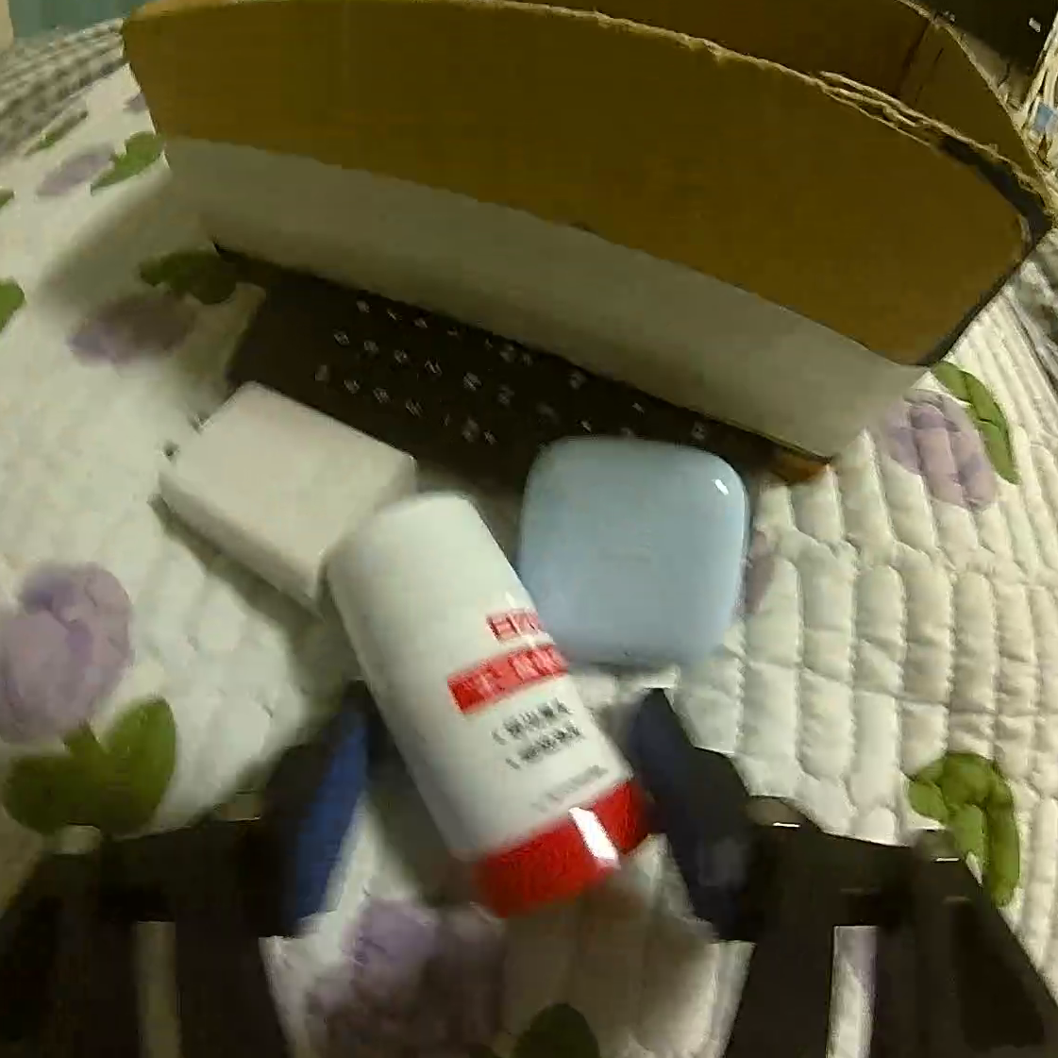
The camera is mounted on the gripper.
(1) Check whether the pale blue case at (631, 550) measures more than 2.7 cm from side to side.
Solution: Yes
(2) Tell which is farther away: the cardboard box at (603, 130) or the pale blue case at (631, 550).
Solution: pale blue case
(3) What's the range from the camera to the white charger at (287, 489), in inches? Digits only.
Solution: 4.8
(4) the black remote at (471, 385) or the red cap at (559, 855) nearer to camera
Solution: red cap
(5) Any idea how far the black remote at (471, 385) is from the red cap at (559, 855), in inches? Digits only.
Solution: 4.2
